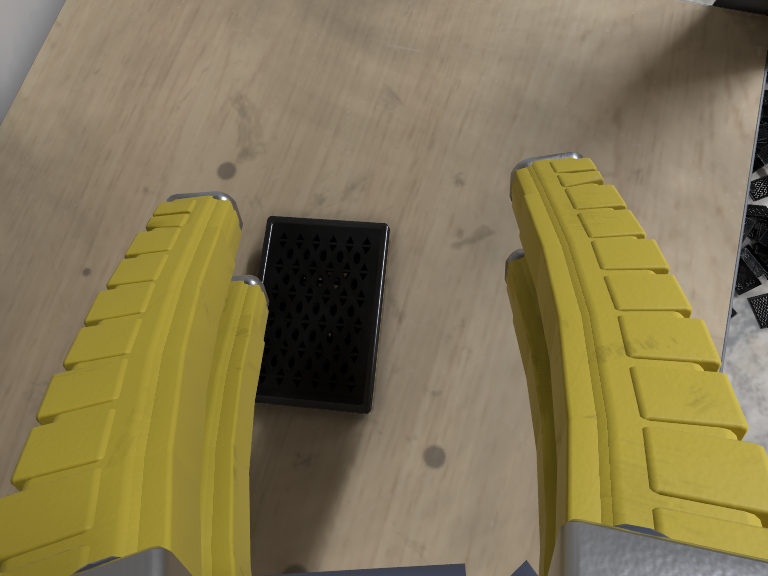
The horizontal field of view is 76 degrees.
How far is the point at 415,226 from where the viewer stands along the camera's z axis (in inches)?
10.80

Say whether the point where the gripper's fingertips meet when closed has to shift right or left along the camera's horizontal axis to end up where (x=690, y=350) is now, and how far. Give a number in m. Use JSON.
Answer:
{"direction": "right", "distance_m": 0.048}

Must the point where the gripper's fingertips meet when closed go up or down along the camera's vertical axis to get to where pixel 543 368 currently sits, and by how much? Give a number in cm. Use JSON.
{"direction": "down", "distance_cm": 3.1}

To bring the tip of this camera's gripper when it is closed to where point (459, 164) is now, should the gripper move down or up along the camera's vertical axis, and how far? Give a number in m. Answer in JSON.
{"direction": "up", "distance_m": 0.059}

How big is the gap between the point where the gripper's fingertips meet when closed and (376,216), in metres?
0.13

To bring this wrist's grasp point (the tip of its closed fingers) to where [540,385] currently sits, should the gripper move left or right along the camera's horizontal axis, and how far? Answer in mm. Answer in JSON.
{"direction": "right", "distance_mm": 37}

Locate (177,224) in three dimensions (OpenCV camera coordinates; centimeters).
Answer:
(-5.2, -1.6, 12.3)

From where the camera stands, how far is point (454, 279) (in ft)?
0.87

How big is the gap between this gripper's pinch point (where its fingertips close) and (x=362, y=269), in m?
0.12

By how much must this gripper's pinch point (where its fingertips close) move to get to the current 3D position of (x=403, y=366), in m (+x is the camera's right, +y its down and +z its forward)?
(0.012, 0.053, 0.110)

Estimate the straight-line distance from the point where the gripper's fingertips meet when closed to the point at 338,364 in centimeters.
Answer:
10.4

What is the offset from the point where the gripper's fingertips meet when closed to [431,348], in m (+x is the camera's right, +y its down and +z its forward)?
(0.026, 0.044, 0.111)

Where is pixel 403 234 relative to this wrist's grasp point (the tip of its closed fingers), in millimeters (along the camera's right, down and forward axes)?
(12, -18, 127)

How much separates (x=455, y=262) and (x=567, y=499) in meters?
0.21

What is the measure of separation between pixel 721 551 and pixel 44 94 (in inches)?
15.59

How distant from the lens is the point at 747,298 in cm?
144.5

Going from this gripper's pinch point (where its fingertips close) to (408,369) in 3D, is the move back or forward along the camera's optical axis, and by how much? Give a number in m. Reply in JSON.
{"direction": "forward", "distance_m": 0.109}

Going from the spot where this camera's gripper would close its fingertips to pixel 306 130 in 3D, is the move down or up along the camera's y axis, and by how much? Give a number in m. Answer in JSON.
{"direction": "up", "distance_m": 0.082}

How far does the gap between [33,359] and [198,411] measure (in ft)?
0.80

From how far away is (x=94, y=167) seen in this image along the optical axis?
299 mm
